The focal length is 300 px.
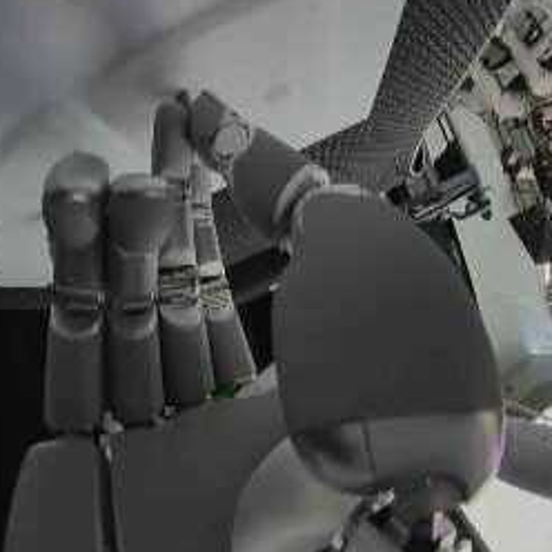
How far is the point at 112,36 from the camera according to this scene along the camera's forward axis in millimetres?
83

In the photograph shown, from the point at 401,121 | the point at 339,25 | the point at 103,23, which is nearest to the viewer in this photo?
the point at 103,23

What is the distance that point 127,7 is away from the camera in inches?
2.97

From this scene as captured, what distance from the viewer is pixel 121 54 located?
91 millimetres

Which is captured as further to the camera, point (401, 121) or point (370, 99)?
point (401, 121)

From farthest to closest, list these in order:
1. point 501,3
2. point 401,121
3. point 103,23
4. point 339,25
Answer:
point 401,121 > point 501,3 > point 339,25 > point 103,23

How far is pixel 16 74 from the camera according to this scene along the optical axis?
7.2 cm

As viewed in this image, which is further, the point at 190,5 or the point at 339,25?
the point at 339,25

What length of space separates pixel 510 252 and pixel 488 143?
910mm

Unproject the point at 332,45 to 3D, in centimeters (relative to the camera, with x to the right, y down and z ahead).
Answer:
(3.1, -9.6, 13.6)

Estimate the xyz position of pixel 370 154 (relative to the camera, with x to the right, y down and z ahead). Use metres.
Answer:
(0.122, -0.121, 0.356)

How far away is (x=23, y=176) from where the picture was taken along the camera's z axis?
0.119 metres

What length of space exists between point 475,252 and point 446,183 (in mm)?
2293

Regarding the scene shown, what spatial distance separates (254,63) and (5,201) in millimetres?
157

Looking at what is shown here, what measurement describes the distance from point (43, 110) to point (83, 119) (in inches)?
0.78

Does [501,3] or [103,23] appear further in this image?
[501,3]

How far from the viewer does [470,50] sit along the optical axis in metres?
0.202

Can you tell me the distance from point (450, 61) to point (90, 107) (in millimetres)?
276

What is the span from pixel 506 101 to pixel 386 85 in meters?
2.538

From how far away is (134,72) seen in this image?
10.0 cm

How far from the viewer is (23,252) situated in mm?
190

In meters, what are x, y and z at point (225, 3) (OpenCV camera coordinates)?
(-0.018, -0.080, 0.090)

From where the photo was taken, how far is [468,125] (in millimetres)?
2467
